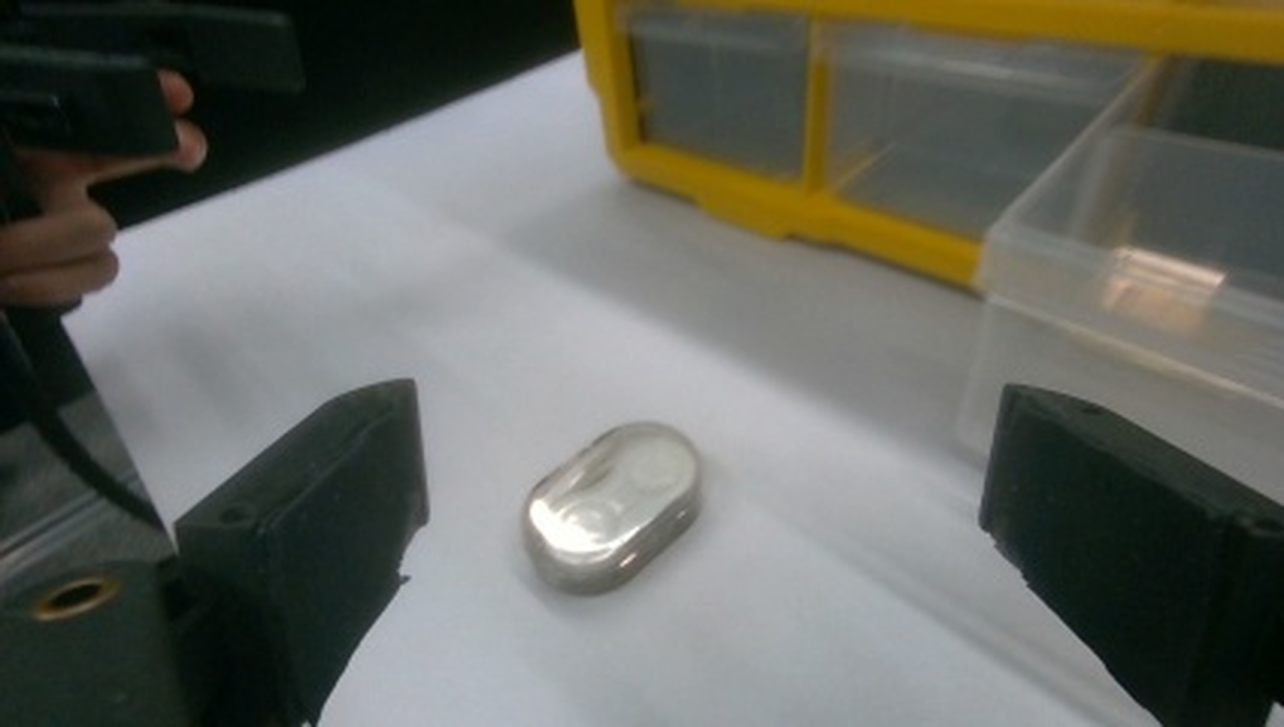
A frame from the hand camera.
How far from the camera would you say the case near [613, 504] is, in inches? 8.1
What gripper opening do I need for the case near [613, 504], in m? 0.042
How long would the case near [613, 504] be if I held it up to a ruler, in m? 0.063
